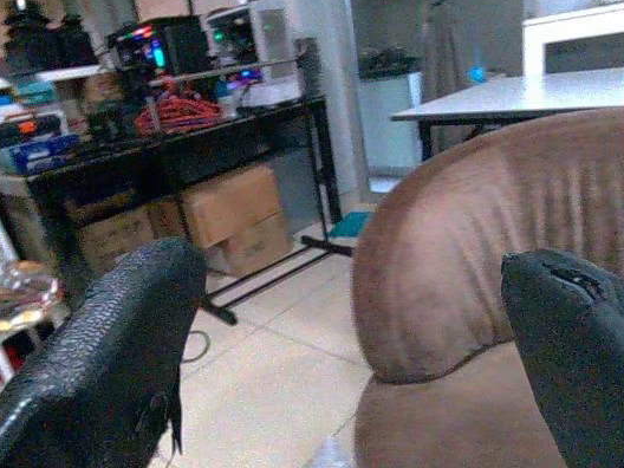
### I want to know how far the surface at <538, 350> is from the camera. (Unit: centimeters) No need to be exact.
9 centimeters

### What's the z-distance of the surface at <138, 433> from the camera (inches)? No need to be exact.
3 inches

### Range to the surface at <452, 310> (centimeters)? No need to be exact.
79 centimeters

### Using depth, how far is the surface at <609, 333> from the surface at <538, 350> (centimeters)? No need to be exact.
2 centimeters

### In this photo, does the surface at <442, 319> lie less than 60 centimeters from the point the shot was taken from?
no

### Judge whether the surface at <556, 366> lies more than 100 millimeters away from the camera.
no

